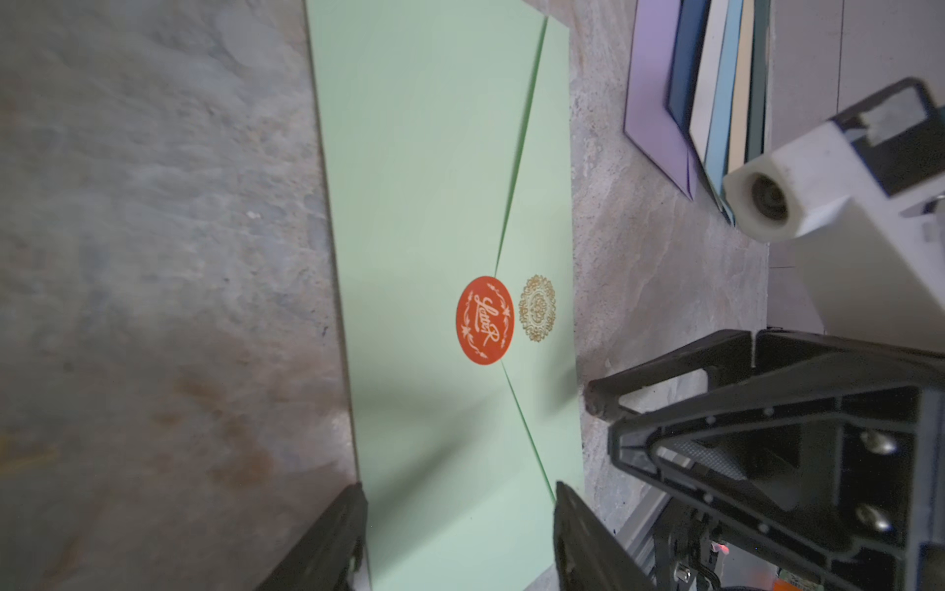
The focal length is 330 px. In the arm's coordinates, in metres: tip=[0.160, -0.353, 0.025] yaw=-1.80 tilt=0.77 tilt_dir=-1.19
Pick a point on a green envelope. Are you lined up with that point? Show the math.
Green envelope: at (444, 103)
Spot straight below the gripper: (429, 469)
Error right in the picture ≈ 0.004 m
Error up in the picture ≈ 0.109 m
Picture right, in the arm's axes = (cos(yaw), sin(yaw)) = (cos(-1.80), sin(-1.80)) = (-0.227, -0.974)
Picture up, in the arm's axes = (-sin(yaw), cos(yaw)) = (0.974, -0.227)
Move = error right · picture right + error up · picture up = 0.004 · (-0.227, -0.974) + 0.109 · (0.974, -0.227) = (0.105, -0.029) m
Target = tip + move = (0.160, -0.353) + (0.105, -0.029) = (0.265, -0.382) m
Length of the move = √(0.105² + (-0.029)²) = 0.109 m
Lined up (within 0.02 m)? 0.109 ≥ 0.02, so no
